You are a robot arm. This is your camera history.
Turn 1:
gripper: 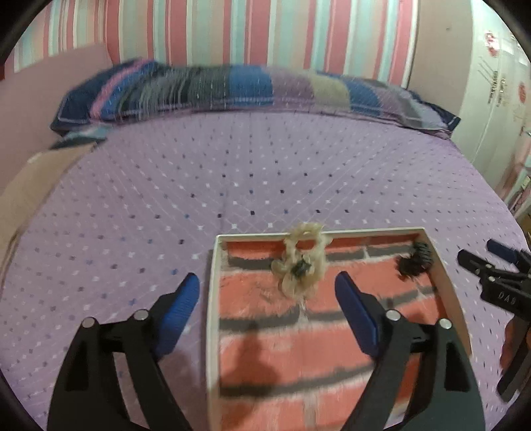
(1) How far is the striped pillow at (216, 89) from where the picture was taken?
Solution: 65.2 centimeters.
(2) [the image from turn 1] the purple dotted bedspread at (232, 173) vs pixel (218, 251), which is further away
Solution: The purple dotted bedspread at (232, 173).
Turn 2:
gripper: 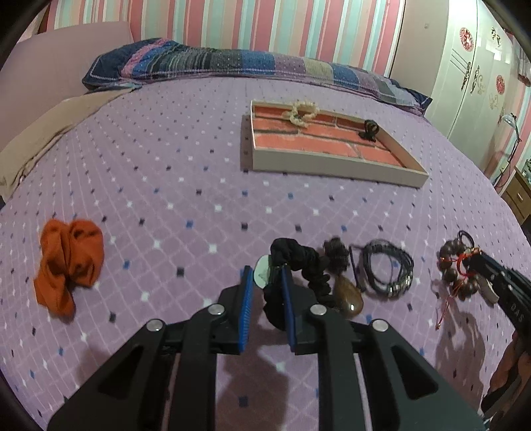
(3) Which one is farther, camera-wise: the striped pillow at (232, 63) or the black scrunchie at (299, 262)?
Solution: The striped pillow.
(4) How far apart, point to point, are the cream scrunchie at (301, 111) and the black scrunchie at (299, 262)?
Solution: 39.5 centimeters.
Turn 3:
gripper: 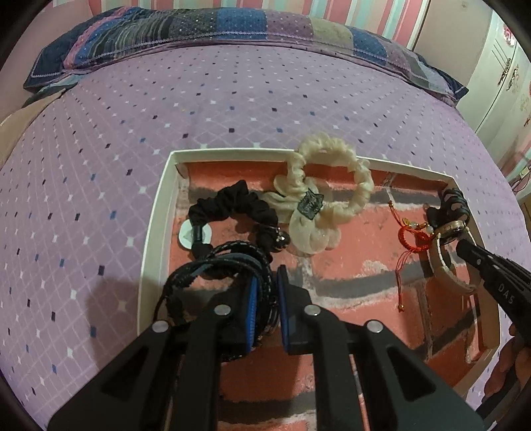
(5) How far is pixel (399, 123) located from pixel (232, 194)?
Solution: 35.4 centimeters.
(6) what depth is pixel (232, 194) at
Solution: 14.3 centimeters.
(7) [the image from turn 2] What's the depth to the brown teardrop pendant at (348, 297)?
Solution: 15.0 centimeters.
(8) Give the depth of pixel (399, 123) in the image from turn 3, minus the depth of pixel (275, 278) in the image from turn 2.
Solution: 17.7 centimeters.
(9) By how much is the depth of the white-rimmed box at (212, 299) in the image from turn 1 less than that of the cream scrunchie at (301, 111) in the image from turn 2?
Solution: 21.4 centimeters.
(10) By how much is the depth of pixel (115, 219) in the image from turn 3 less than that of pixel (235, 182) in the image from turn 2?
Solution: 10.6 centimeters.
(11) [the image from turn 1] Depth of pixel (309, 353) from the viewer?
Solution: 18.2 centimeters.
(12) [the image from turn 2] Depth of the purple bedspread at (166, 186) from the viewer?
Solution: 22.8 centimeters.
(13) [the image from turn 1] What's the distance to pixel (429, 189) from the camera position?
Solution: 41.5 centimeters.
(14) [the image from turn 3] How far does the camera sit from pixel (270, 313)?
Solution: 10.6 centimeters.
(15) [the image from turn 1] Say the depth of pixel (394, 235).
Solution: 27.7 centimeters.
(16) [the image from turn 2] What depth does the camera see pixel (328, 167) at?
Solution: 27.4 centimeters.
